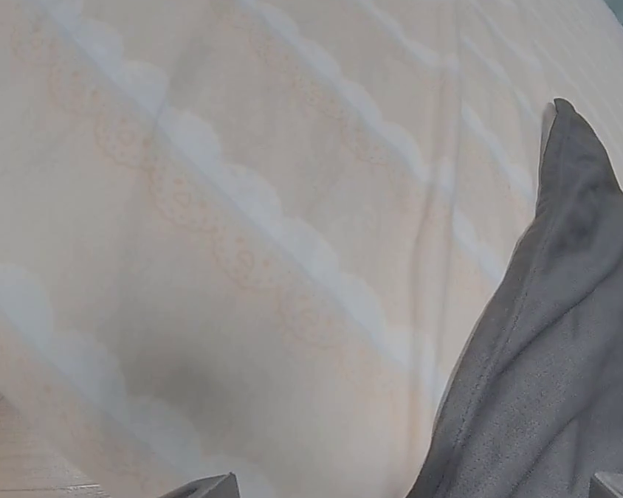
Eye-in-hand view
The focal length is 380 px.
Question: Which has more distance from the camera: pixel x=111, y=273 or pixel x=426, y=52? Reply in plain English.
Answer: Pixel x=426, y=52, by depth.

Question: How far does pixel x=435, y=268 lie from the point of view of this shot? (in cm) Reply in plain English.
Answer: 16.2 cm.

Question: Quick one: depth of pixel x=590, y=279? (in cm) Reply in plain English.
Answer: About 19.8 cm.

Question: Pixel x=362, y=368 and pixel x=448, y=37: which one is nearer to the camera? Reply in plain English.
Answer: Pixel x=362, y=368, it seems.

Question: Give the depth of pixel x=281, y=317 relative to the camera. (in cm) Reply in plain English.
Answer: The camera is 12.8 cm from pixel x=281, y=317.

